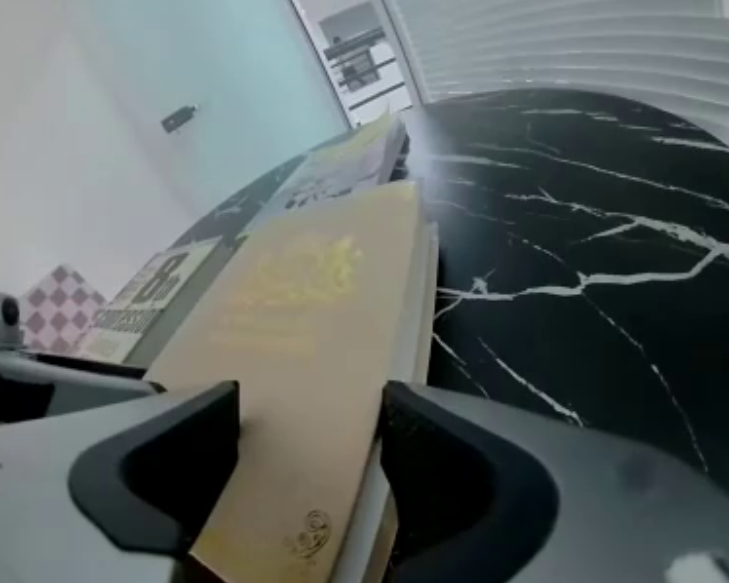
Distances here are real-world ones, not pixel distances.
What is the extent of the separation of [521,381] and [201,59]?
1.710 metres

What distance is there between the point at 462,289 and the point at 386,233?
0.070m

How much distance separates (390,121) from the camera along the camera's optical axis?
0.378 meters

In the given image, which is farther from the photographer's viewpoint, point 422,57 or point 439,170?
point 422,57

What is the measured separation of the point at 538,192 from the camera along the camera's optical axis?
21.4 cm

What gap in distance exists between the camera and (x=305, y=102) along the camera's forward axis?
134.9 centimetres

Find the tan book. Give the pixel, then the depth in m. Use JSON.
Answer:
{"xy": [299, 312], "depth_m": 0.123}

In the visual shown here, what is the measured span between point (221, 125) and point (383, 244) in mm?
1573

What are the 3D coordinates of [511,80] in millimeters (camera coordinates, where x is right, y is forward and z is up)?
(282, 432, 364)

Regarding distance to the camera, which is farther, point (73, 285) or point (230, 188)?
point (230, 188)

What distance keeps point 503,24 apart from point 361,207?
1.648ft

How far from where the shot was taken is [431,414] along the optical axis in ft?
0.242

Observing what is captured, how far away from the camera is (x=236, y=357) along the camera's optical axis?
0.119 meters

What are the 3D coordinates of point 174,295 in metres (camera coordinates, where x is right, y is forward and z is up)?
(-0.186, 0.255, -0.009)

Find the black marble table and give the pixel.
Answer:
(628, 275)

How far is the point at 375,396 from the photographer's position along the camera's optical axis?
100 mm

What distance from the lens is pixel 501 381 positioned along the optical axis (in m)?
0.133

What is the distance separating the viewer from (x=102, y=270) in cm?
142.9

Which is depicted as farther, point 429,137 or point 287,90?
point 287,90
